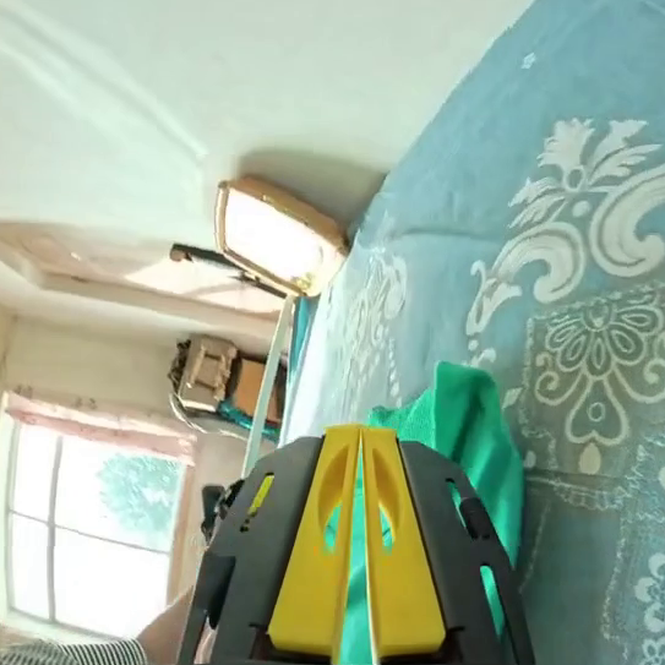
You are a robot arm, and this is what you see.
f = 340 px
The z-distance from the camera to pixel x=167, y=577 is 2.6 m.
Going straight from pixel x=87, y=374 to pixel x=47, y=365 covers 0.5 m.
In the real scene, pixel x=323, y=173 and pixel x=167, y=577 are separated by 3.6 m, point to point.
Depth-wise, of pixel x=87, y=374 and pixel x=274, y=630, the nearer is pixel x=274, y=630.
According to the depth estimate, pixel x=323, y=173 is 0.8 m from the camera.
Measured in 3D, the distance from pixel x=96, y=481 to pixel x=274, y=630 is 3.7 m.
